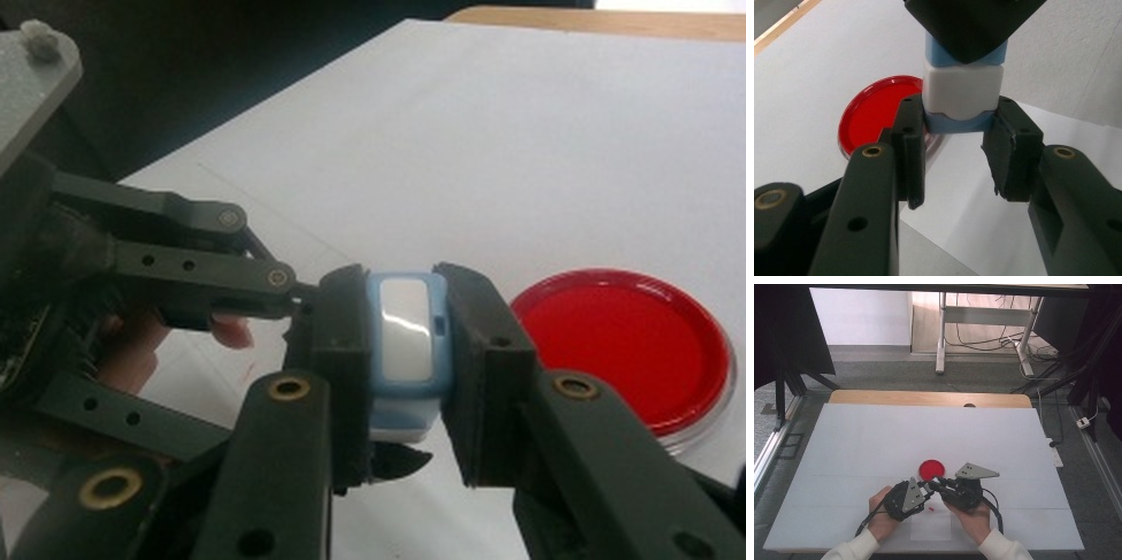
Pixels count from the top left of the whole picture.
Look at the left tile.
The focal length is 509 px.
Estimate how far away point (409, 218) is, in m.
0.294
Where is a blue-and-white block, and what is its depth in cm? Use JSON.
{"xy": [404, 330], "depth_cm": 8.8}
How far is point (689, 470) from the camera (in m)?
0.061
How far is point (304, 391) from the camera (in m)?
0.070
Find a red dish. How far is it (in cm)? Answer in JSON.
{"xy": [619, 344], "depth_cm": 18.3}
